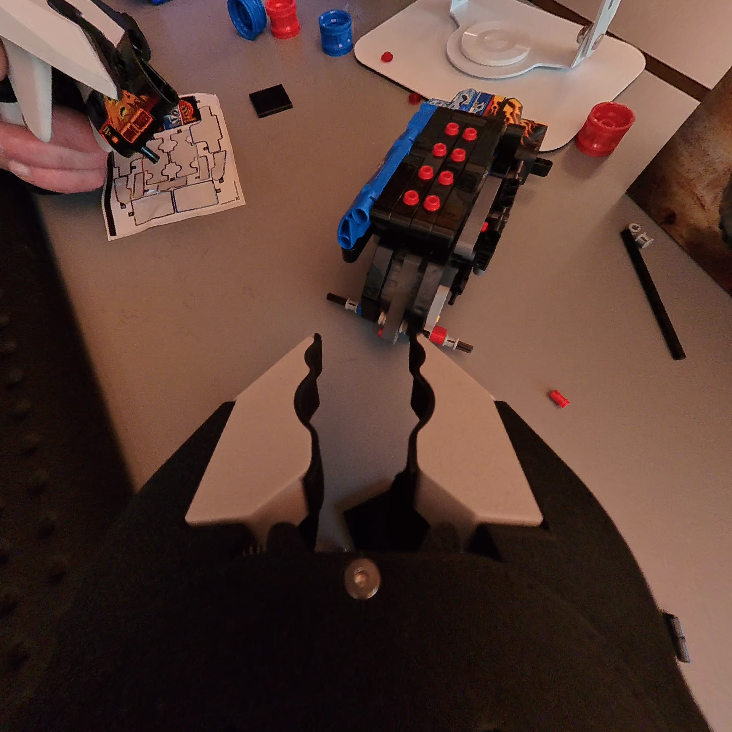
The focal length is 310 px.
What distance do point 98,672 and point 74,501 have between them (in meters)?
0.156

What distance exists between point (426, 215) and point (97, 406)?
210 millimetres

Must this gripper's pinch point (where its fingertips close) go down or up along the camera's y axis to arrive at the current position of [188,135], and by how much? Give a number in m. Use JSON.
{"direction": "up", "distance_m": 0.188}

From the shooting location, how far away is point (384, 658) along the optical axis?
4.1 centimetres

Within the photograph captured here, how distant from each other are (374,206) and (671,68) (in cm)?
35.8

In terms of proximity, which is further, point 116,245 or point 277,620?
point 116,245

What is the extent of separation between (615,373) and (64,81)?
371 mm

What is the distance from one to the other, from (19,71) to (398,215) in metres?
0.196

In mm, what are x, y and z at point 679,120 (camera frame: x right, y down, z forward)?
(251, -197, 247)

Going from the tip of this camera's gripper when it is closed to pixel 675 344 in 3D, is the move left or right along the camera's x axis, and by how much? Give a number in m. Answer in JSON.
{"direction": "right", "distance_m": 0.181}

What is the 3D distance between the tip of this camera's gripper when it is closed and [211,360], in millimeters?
109

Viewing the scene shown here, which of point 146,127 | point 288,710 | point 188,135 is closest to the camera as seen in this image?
point 288,710

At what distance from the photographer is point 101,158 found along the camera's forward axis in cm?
21.6

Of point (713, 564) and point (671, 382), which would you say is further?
point (671, 382)

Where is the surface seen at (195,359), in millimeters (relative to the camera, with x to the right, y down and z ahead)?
(-109, -4, 197)

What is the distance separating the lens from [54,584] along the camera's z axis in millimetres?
139

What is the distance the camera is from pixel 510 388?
0.180 m

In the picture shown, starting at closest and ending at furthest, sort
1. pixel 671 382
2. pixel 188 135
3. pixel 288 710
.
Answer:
pixel 288 710, pixel 671 382, pixel 188 135

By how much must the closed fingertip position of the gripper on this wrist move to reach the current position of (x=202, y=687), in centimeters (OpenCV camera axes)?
(-2.1, 5.6, -11.4)

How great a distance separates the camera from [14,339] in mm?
182

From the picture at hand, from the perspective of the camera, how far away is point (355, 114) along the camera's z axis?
0.883ft

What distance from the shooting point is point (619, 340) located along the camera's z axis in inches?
7.35

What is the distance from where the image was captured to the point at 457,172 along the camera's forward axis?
128mm

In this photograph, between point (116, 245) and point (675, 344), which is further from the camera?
point (116, 245)

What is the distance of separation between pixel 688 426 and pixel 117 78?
0.325 metres

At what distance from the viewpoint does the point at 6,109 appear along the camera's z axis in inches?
7.34

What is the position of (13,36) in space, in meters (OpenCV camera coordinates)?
(-0.144, -0.134, 0.125)
